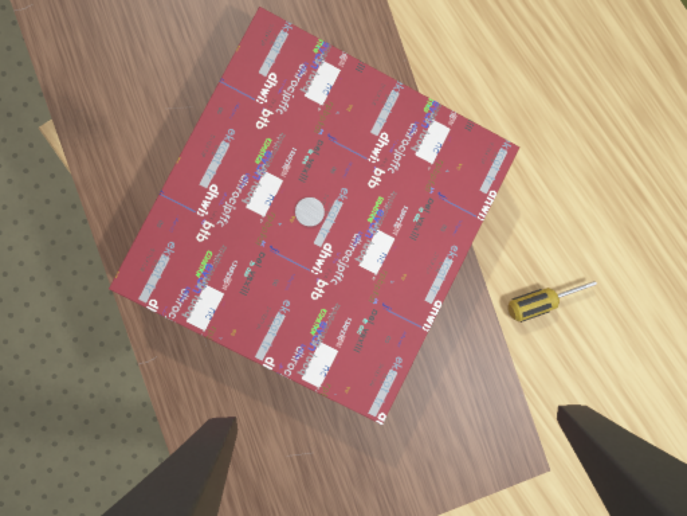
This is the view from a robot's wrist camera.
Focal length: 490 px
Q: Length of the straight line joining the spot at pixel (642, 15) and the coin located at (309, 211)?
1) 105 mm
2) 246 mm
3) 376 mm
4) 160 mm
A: 3
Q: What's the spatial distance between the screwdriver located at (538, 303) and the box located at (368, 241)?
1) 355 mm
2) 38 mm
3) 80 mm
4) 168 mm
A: 4
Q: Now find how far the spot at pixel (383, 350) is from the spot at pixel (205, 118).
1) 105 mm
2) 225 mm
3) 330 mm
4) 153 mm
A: 2
